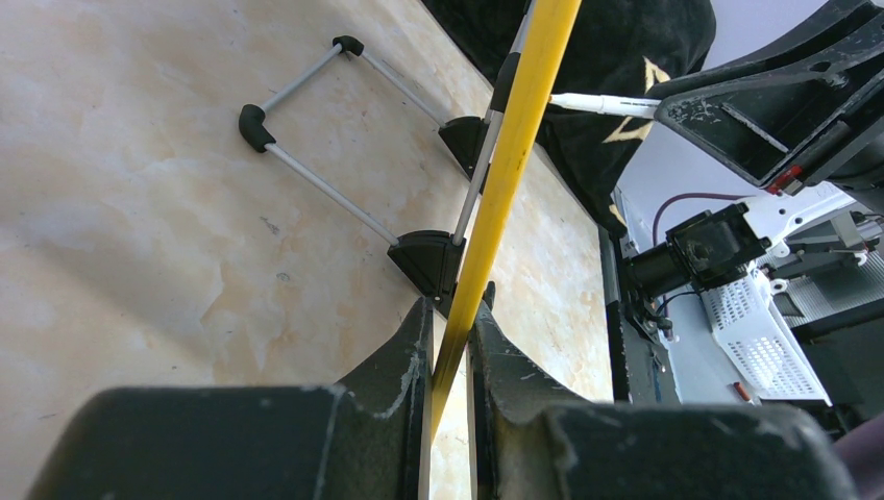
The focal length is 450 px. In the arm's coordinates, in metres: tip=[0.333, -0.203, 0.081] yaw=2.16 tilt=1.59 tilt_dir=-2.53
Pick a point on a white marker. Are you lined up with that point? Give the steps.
White marker: at (606, 104)
Going straight down, the gripper lands at: (332, 379)
Gap right in the picture ≈ 0.066 m
Gap up in the picture ≈ 0.139 m
Picture right, in the arm's axes = (cos(yaw), sin(yaw)) = (cos(2.16), sin(2.16)) = (-0.556, 0.831)
Picture up, in the arm's axes = (-sin(yaw), cos(yaw)) = (-0.831, -0.556)
Move = gap right * picture right + gap up * picture up = 0.066 * (-0.556, 0.831) + 0.139 * (-0.831, -0.556) = (-0.152, -0.022) m
Goal = tip + move = (0.333, -0.203) + (-0.152, -0.022) = (0.181, -0.225) m
Length of the move = sqrt((-0.152)^2 + (-0.022)^2) = 0.154 m
Lined up (within 0.02 m)? 0.154 >= 0.02, so no
